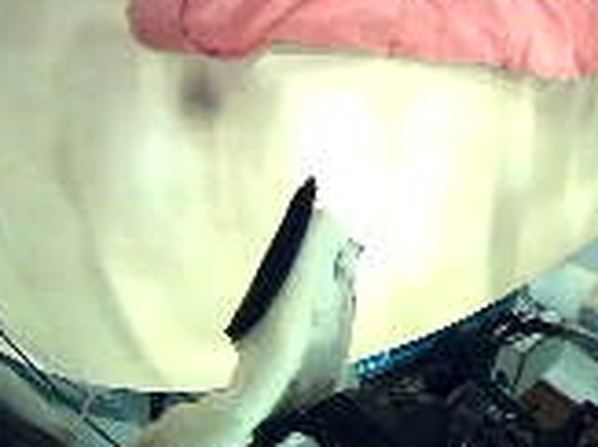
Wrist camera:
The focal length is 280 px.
Does the spot at (387, 269) sit beyond the 200 mm mark from the camera? -> Yes
Using depth, how far is the spot at (343, 177) from the spot at (585, 155)? Use mm. Roughly is fine. -> Roughly 408 mm.
what's the real distance the spot at (387, 269) to the spot at (225, 9)
Use mm. Roughly is fine. -> I'd say 244 mm.
Compute the depth of the spot at (585, 155) in camera coordinates. Use mm. Roughly is fine. -> The camera is 274 mm from the spot at (585, 155).
Compare the depth of the spot at (394, 349) and the spot at (343, 177). Which is farther? -> The spot at (394, 349), I'd say.
